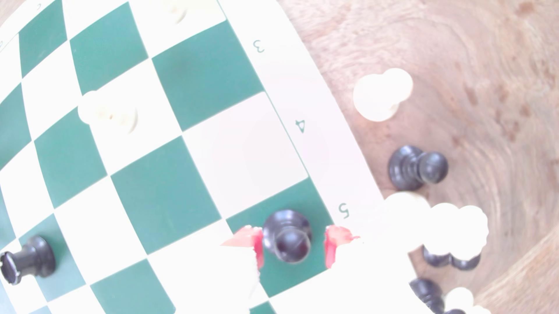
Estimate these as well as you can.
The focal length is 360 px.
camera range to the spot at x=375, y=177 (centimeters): 14.3
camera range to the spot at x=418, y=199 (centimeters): 13.7
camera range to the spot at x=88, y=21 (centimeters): 13.3
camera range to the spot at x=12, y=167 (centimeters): 12.6
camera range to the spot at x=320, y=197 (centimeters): 13.9
